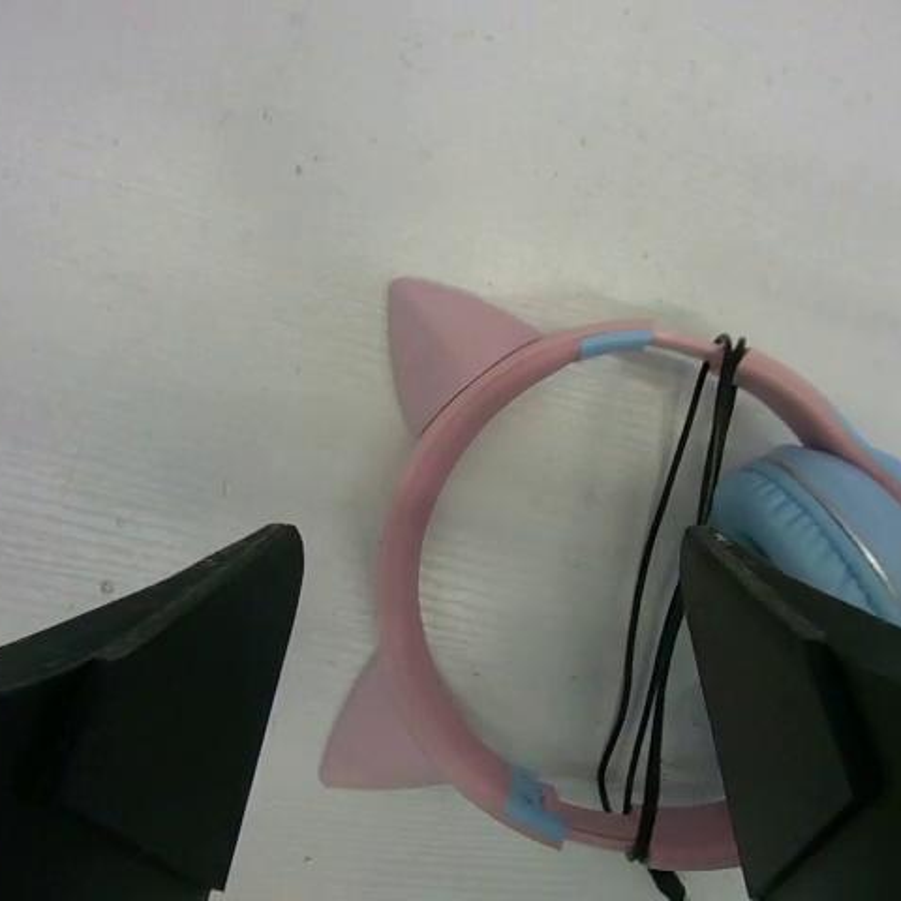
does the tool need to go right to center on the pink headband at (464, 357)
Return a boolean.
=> False
